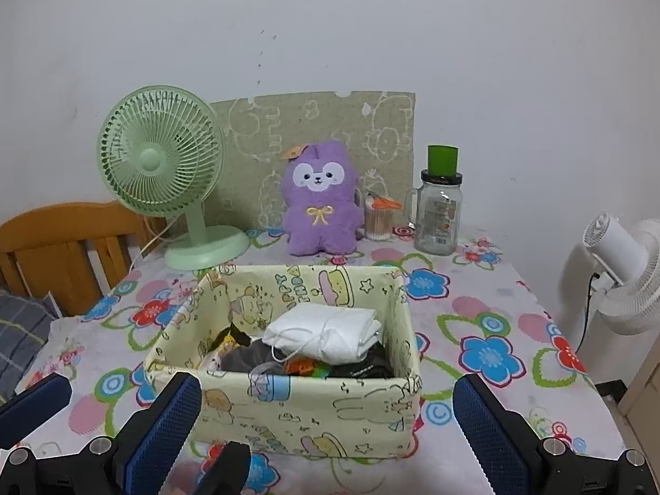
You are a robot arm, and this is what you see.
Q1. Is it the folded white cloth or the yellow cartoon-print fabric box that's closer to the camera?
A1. the yellow cartoon-print fabric box

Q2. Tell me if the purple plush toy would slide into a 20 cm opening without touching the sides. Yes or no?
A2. yes

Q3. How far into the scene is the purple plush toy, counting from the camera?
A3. 54.2 cm

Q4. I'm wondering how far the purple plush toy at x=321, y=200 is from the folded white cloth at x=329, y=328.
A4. 34.0 cm

